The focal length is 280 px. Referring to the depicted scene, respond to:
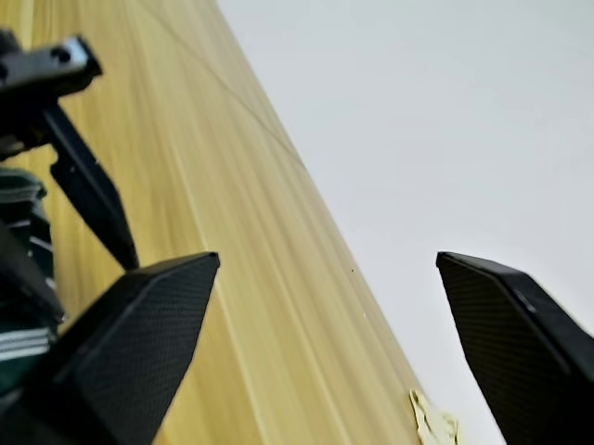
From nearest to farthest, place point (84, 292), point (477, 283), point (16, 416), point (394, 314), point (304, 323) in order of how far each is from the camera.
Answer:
point (16, 416) → point (477, 283) → point (84, 292) → point (304, 323) → point (394, 314)

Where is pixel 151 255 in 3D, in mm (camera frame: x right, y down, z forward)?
(-122, 15, 225)

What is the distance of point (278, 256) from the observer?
416 mm

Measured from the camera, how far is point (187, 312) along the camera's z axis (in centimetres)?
7.7

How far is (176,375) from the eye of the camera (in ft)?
0.24

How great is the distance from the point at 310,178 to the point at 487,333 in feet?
2.45

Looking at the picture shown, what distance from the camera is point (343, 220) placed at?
741 mm

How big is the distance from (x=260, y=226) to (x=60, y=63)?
1.016 ft

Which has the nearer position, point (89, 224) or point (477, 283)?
point (477, 283)

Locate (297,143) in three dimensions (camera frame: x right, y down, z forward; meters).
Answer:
(-0.021, -0.268, 0.801)

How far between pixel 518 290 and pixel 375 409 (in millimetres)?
440

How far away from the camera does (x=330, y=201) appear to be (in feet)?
2.49

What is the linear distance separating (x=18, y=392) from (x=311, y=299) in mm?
400

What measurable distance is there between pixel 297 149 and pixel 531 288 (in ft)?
2.59

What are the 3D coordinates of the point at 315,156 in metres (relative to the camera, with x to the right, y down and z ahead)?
(0.029, -0.226, 0.782)

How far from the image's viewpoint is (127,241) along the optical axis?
0.13m

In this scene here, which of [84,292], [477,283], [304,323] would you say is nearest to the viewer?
[477,283]

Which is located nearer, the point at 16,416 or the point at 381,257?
the point at 16,416

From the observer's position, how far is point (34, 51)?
0.10 meters

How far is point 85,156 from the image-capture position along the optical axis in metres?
0.12

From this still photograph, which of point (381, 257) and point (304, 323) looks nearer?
point (304, 323)

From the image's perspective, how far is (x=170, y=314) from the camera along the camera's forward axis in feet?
0.23

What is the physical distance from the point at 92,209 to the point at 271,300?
0.23 metres
